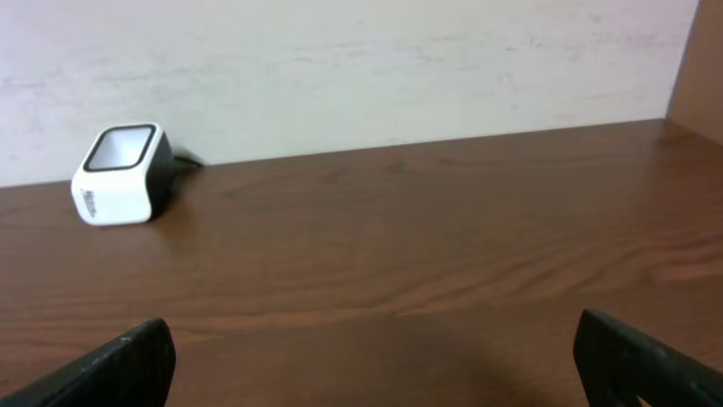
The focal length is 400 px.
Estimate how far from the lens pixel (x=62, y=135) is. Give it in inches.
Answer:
22.5 inches
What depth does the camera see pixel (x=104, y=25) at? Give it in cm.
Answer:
50.8 centimetres
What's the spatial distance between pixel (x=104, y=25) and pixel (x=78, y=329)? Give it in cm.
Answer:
38.9 centimetres
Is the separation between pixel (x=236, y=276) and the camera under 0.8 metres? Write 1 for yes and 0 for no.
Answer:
1
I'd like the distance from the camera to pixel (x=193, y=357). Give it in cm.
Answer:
29.7 centimetres
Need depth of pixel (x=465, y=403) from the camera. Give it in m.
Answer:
0.248 metres
